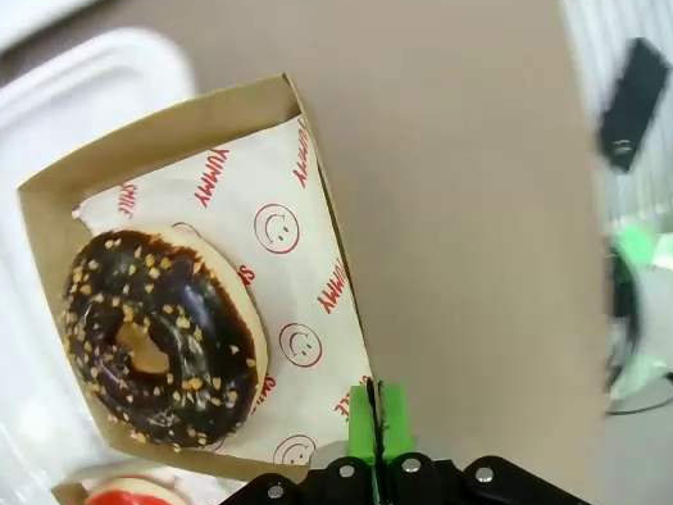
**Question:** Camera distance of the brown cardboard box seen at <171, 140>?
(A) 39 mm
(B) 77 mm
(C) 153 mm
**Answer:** C

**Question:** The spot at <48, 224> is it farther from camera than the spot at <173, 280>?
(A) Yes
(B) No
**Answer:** A

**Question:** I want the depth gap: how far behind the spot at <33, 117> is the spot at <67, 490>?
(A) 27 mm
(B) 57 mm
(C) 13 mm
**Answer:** B

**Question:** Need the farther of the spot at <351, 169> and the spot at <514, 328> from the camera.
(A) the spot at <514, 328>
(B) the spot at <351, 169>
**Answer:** A

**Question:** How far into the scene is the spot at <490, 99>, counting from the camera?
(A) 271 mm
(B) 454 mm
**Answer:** A

